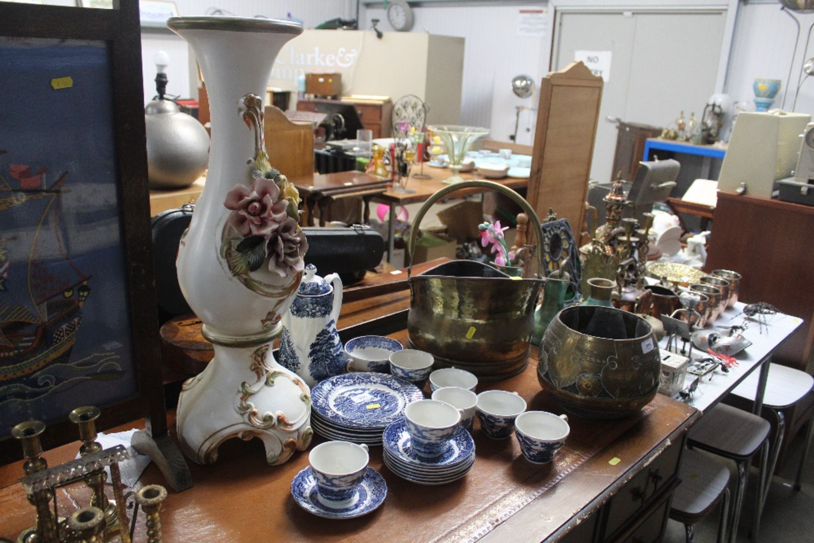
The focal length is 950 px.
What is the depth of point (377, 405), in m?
1.575
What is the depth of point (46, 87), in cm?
124.4
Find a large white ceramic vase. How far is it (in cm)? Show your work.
Position in the image: (242, 252)
Opposite edges: (235, 17), (271, 463)
Size in the image = √((271 - 235)² + (463 - 17)²) = 447 px
Physical size ≈ 64.8 cm
Distance from the camera = focal length × physical size / size in the image = 950 × 64.8 / 447 = 137.7 cm
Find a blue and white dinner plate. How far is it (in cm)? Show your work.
Position in the image: (363, 399)
Opposite edges: (313, 402), (423, 396)
Size in the image = √((423 - 313)² + (402 - 396)²) = 110 px
Physical size ≈ 18.4 cm
Distance from the camera = focal length × physical size / size in the image = 950 × 18.4 / 110 = 158.9 cm
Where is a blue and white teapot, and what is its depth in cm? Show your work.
Position in the image: (314, 329)
Opposite edges: (309, 386), (316, 268)
Size in the image = √((316 - 309)² + (386 - 268)²) = 118 px
Physical size ≈ 20.0 cm
Distance from the camera = focal length × physical size / size in the image = 950 × 20.0 / 118 = 161.0 cm
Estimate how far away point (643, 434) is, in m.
1.630
